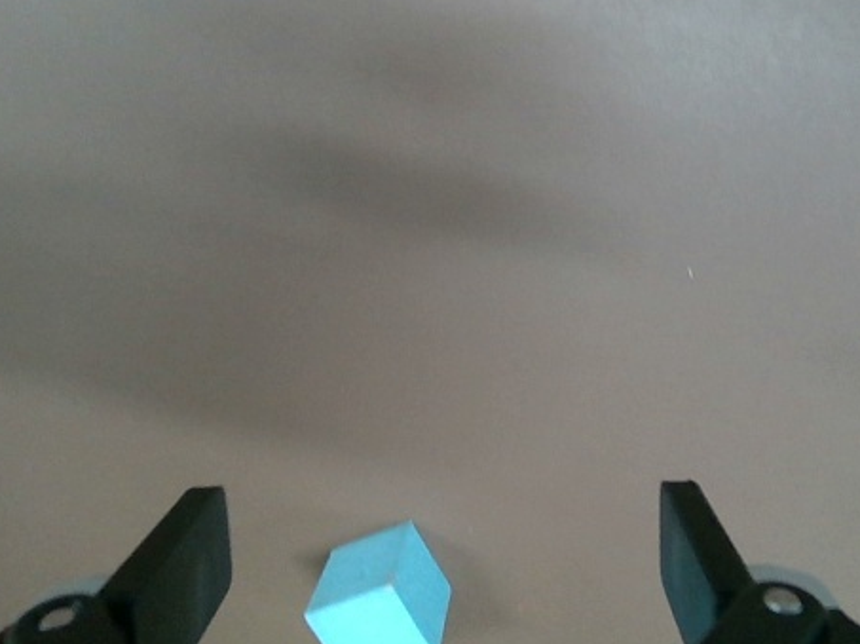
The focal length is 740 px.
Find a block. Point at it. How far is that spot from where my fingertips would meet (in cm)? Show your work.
Where the fingertips would meet: pixel (446, 493), depth ≈ 16.4 cm
Block: pixel (378, 606), depth ≈ 43.7 cm
Ahead = object depth − fingertip depth = 43.7 − 16.4 = 27.3 cm
Right of the fingertips ≈ -5.9 cm
Down from the fingertips ≈ 16.9 cm
Total distance = √(ahead² + right² + down²) = √(27.3² + (-5.9)² + 16.9²) = 32.6 cm
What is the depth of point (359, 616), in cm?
43.9
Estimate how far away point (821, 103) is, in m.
0.39
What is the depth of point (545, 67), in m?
0.40
